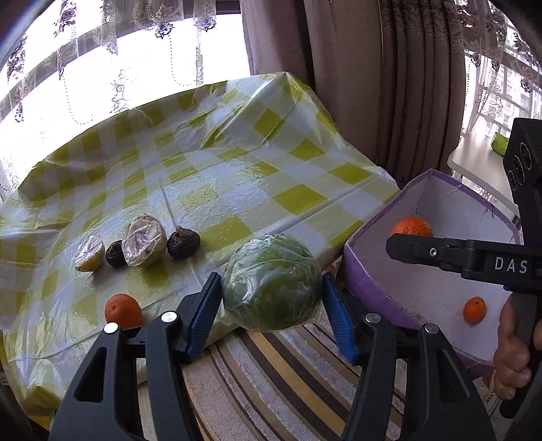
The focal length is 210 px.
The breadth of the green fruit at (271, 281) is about five centimetres.
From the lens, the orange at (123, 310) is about fourteen centimetres away.
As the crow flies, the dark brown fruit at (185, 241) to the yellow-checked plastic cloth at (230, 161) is twenty-four centimetres.
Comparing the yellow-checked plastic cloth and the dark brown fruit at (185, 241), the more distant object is the yellow-checked plastic cloth.
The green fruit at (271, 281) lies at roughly nine centimetres from the camera.
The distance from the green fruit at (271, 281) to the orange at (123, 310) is fifteen centimetres.
